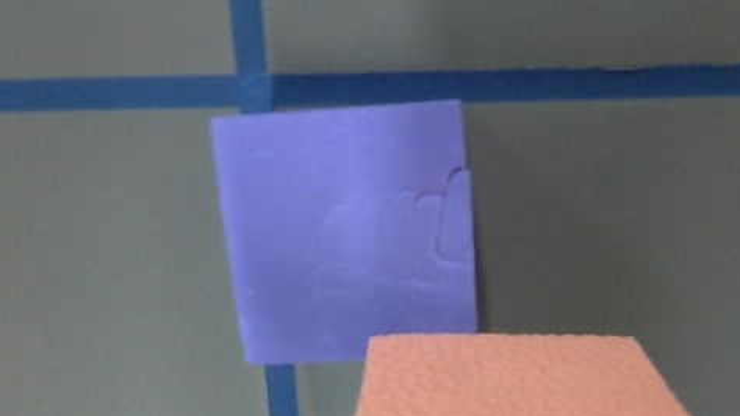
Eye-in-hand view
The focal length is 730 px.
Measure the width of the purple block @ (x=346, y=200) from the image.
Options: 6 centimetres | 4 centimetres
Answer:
6 centimetres
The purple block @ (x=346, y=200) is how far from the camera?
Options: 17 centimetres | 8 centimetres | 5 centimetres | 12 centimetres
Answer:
17 centimetres
